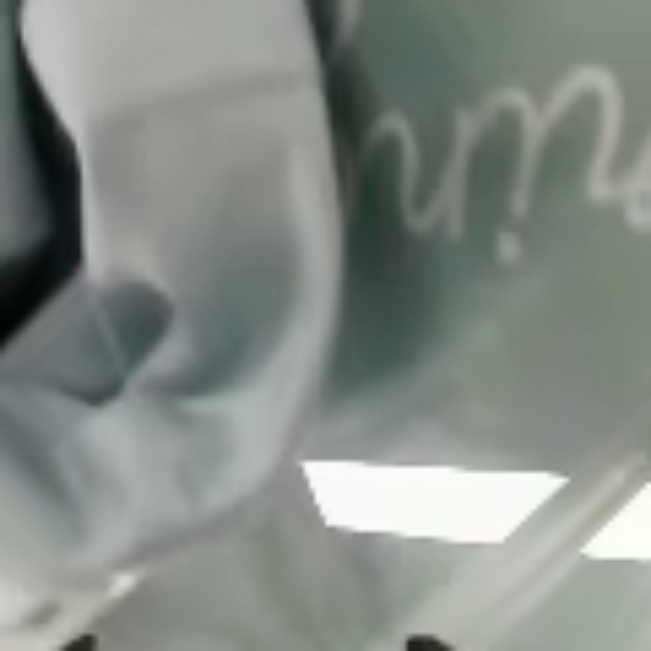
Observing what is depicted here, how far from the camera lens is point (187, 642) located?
28.6 centimetres

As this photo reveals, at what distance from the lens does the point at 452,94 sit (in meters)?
0.166

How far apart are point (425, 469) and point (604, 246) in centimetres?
5.6

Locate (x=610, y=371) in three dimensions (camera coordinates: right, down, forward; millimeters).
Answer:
(38, 6, 169)

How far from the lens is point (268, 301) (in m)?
0.189

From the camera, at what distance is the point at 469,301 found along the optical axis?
18.0 centimetres

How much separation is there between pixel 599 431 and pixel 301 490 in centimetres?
6.9

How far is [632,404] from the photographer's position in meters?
0.169

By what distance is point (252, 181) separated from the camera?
0.180 m

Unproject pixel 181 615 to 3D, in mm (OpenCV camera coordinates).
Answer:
(-33, 67, 280)

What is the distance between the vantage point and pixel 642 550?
179 mm

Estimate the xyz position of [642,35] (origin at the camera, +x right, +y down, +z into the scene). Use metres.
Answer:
(0.035, -0.032, 0.146)

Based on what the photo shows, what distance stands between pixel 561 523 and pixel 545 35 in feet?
0.241

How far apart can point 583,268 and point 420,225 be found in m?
0.026

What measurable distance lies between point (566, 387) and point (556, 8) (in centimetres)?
5.2

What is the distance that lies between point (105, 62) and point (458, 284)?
0.059 m

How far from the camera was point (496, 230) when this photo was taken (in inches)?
6.75

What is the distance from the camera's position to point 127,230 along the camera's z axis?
0.187 metres
